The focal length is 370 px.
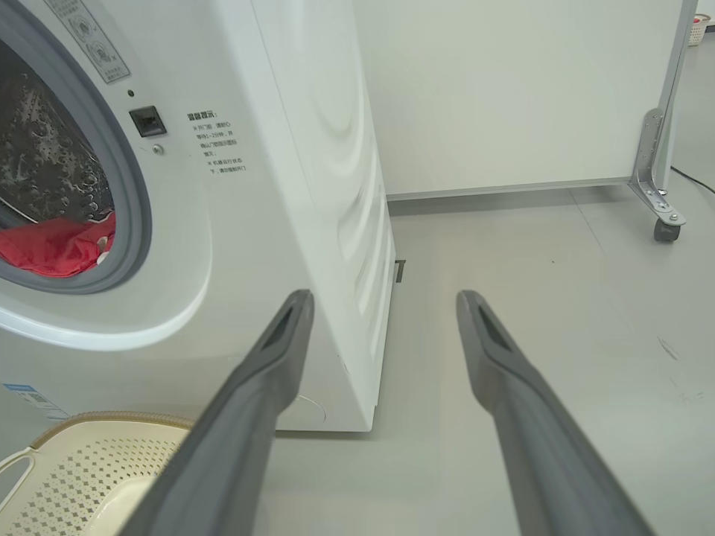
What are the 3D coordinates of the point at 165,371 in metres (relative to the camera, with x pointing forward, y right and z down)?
(0.440, -0.228, 0.124)

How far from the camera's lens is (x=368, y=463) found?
18.67 inches

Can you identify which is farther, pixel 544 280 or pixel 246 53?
pixel 544 280

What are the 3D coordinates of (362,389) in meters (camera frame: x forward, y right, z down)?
(0.447, 0.006, 0.149)

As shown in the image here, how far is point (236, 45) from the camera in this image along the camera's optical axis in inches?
8.53

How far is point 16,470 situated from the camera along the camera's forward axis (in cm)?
41.6

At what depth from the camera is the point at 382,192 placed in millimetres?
673

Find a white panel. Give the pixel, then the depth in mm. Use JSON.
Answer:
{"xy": [505, 90], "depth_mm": 695}

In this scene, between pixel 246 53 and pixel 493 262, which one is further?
pixel 493 262

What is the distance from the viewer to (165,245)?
33.9cm

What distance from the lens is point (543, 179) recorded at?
80.5 centimetres

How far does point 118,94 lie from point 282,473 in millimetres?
460

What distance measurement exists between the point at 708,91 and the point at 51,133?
6.186ft

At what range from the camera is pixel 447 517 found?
0.41 m

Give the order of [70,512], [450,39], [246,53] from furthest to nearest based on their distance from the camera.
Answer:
[450,39] → [70,512] → [246,53]

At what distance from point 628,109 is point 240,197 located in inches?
30.88

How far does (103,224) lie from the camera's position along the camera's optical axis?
0.45 m

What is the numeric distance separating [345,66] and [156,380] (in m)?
0.46
